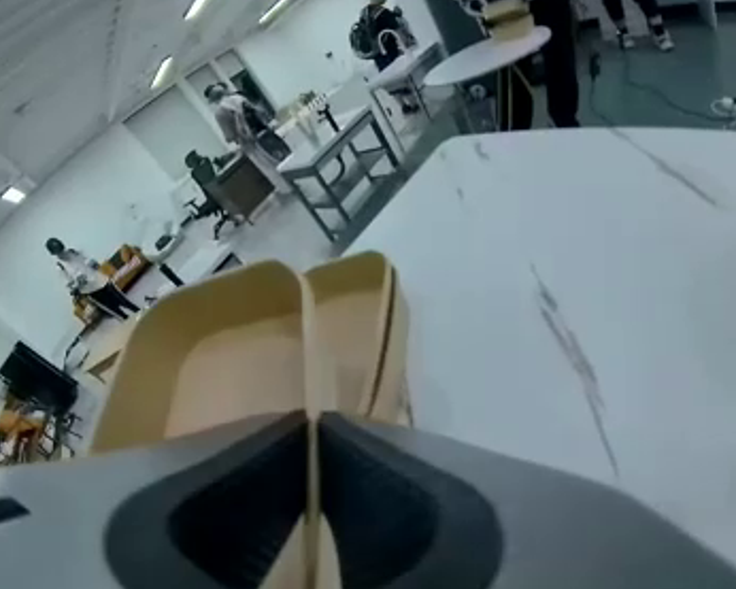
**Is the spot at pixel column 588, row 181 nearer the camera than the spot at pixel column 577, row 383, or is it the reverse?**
The spot at pixel column 577, row 383

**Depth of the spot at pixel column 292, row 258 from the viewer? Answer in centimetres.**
Roughly 268 centimetres

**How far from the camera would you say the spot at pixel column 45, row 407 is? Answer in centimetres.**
Roughly 252 centimetres

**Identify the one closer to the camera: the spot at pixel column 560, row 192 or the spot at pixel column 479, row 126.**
The spot at pixel column 560, row 192

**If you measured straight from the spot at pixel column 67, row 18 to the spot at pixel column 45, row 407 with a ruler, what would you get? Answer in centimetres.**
Roughly 405 centimetres

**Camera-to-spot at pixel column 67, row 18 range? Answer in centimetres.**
Roughly 134 centimetres

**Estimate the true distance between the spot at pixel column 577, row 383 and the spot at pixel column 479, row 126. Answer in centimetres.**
Roughly 197 centimetres

